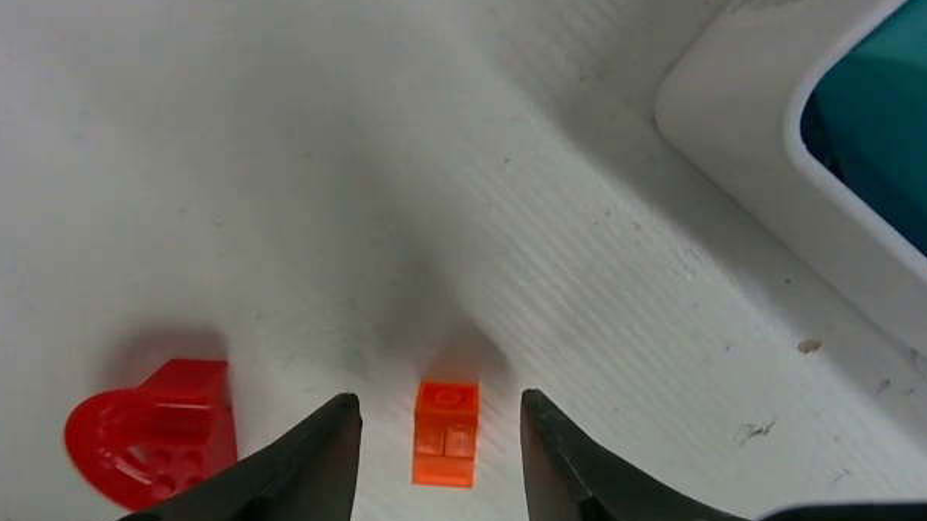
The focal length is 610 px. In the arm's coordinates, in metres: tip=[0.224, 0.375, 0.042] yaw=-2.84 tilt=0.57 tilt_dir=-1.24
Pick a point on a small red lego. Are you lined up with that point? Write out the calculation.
Small red lego: at (146, 443)
Where the gripper would land: (439, 402)
Offset right in the picture ≈ -0.074 m
Offset up in the picture ≈ -0.008 m
Picture right, in the arm's axes = (cos(yaw), sin(yaw)) = (cos(-2.84), sin(-2.84)) = (-0.955, -0.297)
Picture up, in the arm's axes = (-sin(yaw), cos(yaw)) = (0.297, -0.955)
Move = offset right × picture right + offset up × picture up = -0.074 × (-0.955, -0.297) + (-0.008) × (0.297, -0.955) = (0.068, 0.030) m
New position = tip + move = (0.224, 0.375) + (0.068, 0.030) = (0.292, 0.405) m
Distance to move = √(0.068² + 0.030²) = 0.074 m
Lined up (within 0.02 m)? 0.074 ≥ 0.02, so no
